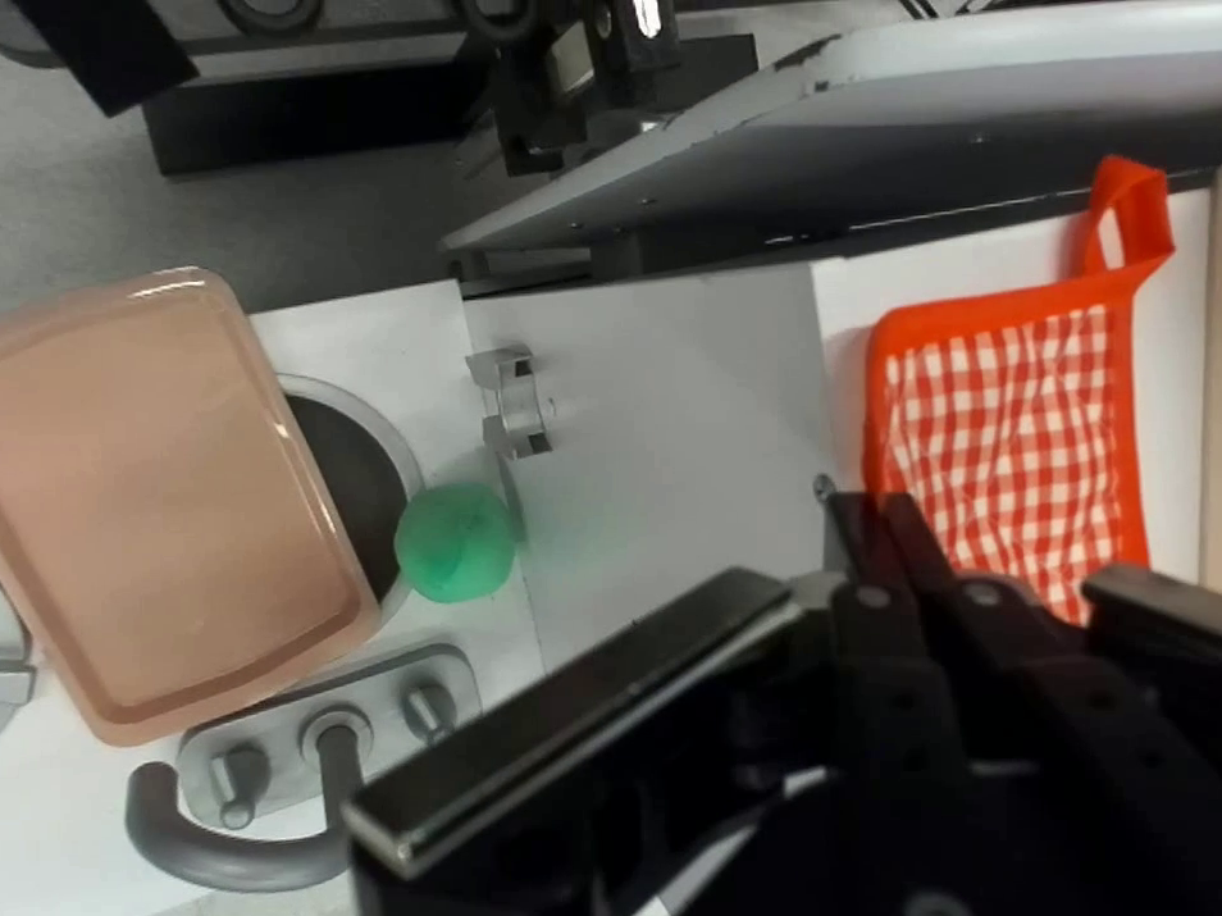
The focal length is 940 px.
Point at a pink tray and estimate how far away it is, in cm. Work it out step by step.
Position in the image: (140, 500)
Edge pixels: (46, 303), (246, 704)
Apparent span = sqrt((246 - 46)**2 + (704 - 303)**2) = 448 px
Real span ~ 22.2 cm
Distance = focal length * real span / apparent span = 940 * 22.2 / 448 = 46.6 cm
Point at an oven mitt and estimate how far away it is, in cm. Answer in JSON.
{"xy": [1010, 437], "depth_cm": 20.1}
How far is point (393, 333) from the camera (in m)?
0.52
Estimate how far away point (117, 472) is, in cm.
46.7
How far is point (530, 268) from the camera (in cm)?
60.6
